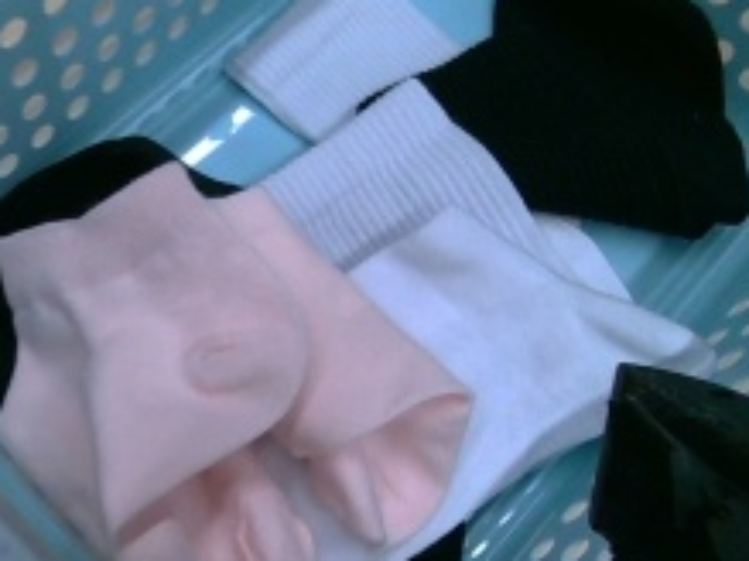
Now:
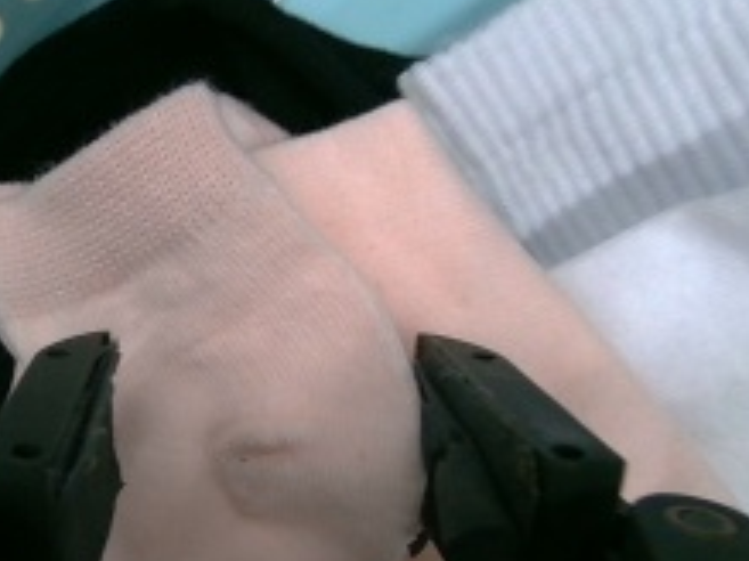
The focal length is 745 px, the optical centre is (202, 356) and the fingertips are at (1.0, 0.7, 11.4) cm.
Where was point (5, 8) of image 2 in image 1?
[22, 151]
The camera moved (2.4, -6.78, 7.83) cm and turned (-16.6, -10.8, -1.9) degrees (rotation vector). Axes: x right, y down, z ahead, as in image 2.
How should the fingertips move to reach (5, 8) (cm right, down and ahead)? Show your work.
In image 1: (22, 151)
Lens distortion: small
With the camera's turn undone = (22, 151) rotated by (16.6, 10.8, 1.9) degrees = (164, -104)
Disparity in x = 164 − 5 = 159 px
Pixels from centre = 164 − 202 = -38 px
Depth = (focal length × move right − pixels from centre × move ahead) ÷ disparity = (745 × 2.4 − (-38) × 7.83) ÷ 159 = (1788 − (-297.54)) ÷ 159 = 2085.54 ÷ 159 = 13.1 cm
Right of the camera = (x − centre x) × depth ÷ focal length = (5 − 202) × 13.1 ÷ 745 = -3.5 cm
Down from the camera = (y − centre y) × depth ÷ focal length = (8 − 356) × 13.1 ÷ 745 = -6.1 cm
Offset = (right, down, depth) − fingertips = (-3.5, -6.1, 13.1) − (1.0, 0.7, 11.4) = (-4.5, -6.8, 1.7) cm
Would the fingertips close on that exact spot? no
